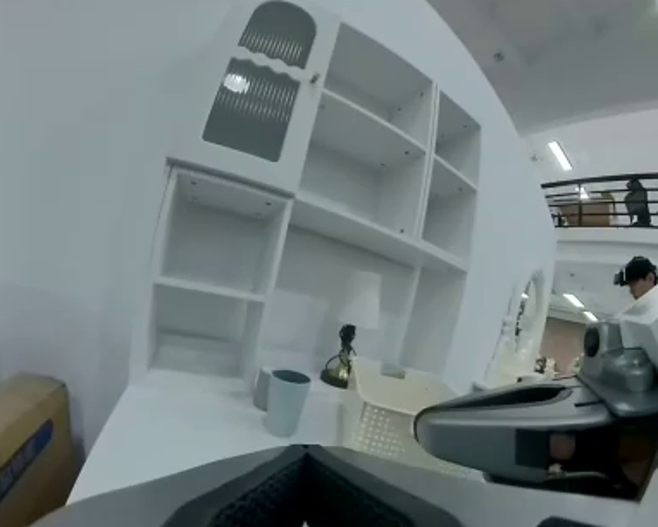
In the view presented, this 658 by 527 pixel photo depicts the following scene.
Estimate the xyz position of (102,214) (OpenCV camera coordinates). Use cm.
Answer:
(-64.6, -17.5, 60.8)

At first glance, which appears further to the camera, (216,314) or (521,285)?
(521,285)

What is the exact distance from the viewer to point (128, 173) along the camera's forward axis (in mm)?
645

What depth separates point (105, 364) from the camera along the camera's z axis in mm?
575

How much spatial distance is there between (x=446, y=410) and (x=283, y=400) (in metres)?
0.370

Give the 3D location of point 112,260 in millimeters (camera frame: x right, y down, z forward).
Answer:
(-617, -35, 613)

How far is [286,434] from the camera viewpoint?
42.5 cm

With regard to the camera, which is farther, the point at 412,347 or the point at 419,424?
the point at 412,347

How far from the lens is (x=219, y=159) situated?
541 millimetres

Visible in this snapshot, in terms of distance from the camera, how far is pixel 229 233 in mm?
789

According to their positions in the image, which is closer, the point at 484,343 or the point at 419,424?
the point at 419,424

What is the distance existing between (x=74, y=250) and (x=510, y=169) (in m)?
2.187

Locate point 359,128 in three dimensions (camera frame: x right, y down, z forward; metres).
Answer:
(0.098, -0.429, 0.810)

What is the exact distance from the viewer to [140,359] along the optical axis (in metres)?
0.459

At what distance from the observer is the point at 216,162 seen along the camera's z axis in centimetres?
53.7

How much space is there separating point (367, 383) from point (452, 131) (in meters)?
1.104

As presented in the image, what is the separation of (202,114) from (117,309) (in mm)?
575

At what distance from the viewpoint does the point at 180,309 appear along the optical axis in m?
0.711

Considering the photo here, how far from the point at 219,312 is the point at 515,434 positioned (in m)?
0.808

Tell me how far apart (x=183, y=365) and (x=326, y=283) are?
0.555 metres

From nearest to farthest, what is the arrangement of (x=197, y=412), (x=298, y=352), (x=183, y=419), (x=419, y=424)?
(x=419, y=424)
(x=183, y=419)
(x=197, y=412)
(x=298, y=352)

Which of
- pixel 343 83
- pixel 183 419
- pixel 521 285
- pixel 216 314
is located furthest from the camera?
pixel 521 285

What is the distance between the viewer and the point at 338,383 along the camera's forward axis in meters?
0.777
